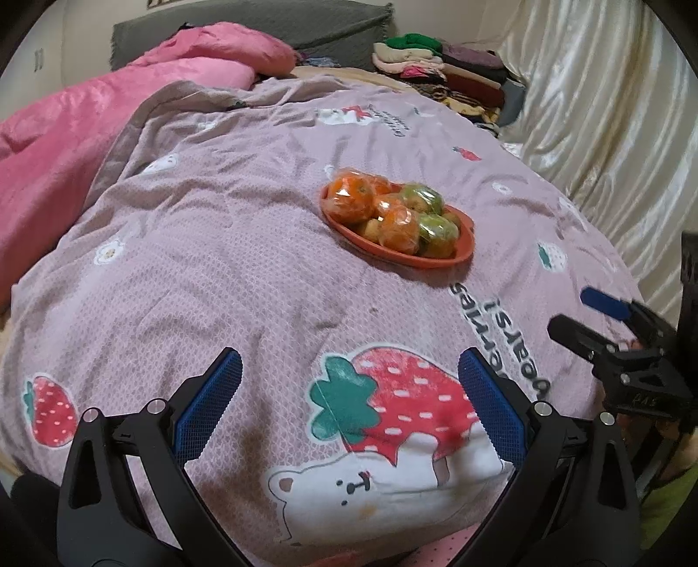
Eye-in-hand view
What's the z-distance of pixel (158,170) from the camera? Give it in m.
Roughly 0.229 metres from the viewpoint.
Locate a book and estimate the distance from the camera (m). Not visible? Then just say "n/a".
n/a
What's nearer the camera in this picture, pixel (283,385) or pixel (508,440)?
Pixel (508,440) is closer to the camera.
